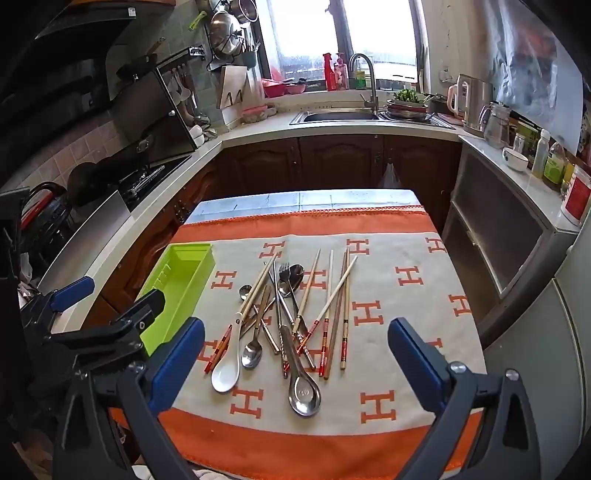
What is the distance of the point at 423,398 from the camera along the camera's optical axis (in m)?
0.07

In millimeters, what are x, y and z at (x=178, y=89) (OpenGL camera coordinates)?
(-600, 841, -803)

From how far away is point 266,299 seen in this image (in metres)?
0.37

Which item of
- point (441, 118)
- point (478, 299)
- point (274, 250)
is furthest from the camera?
point (441, 118)

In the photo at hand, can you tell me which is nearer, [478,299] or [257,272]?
[257,272]

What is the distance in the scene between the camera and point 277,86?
1134 millimetres

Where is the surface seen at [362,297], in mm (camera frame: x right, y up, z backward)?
(108, -71, -353)

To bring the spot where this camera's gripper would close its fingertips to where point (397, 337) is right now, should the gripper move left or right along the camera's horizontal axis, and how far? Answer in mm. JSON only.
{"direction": "right", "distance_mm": 51}

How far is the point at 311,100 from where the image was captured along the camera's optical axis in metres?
1.16

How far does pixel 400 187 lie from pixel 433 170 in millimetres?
186

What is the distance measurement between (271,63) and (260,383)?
65.80 inches

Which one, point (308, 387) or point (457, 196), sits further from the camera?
point (457, 196)

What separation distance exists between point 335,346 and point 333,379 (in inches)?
2.00

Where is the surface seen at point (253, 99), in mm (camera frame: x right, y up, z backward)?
(-256, 935, -1112)

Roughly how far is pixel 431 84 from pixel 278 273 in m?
1.48

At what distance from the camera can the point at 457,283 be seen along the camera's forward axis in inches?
13.14

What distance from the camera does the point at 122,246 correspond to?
0.44 meters

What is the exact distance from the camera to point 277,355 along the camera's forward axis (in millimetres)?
302

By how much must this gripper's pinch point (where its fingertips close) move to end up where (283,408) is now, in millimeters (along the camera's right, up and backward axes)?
(-18, -164, -115)

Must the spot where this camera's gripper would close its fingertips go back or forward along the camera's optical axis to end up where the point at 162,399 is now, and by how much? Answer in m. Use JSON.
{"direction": "back", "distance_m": 0.066}

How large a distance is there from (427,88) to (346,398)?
63.84 inches

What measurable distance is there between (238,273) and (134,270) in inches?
13.20

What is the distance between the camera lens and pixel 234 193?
3.546ft

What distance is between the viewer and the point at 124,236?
17.47 inches

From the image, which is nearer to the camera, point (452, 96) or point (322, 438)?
point (322, 438)

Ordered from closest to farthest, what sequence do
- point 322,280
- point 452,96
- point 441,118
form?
point 322,280
point 452,96
point 441,118

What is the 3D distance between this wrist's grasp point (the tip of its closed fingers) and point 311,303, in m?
0.24
